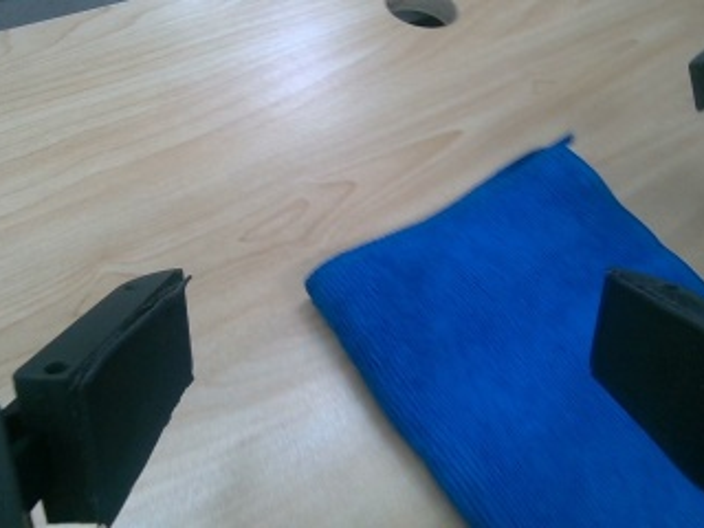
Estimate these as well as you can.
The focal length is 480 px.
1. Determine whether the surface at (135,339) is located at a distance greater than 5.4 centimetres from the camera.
yes
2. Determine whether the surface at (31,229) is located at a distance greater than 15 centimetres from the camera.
yes
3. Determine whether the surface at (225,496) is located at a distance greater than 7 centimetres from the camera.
yes
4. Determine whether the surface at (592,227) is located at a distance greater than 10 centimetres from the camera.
yes
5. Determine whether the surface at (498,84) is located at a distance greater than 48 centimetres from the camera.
no
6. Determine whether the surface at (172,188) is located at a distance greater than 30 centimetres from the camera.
no
